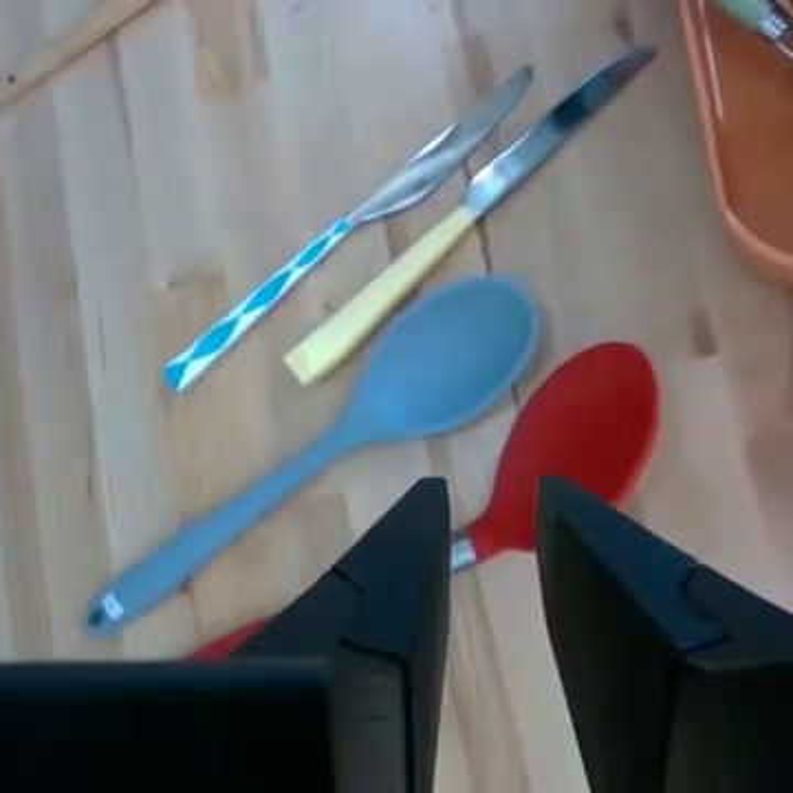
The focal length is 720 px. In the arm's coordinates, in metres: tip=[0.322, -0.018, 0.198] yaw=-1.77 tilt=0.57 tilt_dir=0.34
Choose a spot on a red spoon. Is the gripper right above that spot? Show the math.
Red spoon: pixel (569, 437)
Spot straight below the gripper: (617, 494)
Offset right in the picture: about -0.016 m
Offset up in the picture: about 0.023 m
Picture right, in the arm's axes = (cos(yaw), sin(yaw)) = (cos(-1.77), sin(-1.77)) = (-0.198, -0.980)
Picture up, in the arm's axes = (-sin(yaw), cos(yaw)) = (0.980, -0.198)
Move = offset right * picture right + offset up * picture up = -0.016 * (-0.198, -0.980) + 0.023 * (0.980, -0.198) = (0.026, 0.011) m
Target = tip + move = (0.322, -0.018) + (0.026, 0.011) = (0.348, -0.007) m
Length of the move = sqrt(0.026^2 + 0.011^2) = 0.028 m
Lined up (within 0.02 m)? 0.028 >= 0.02, so no
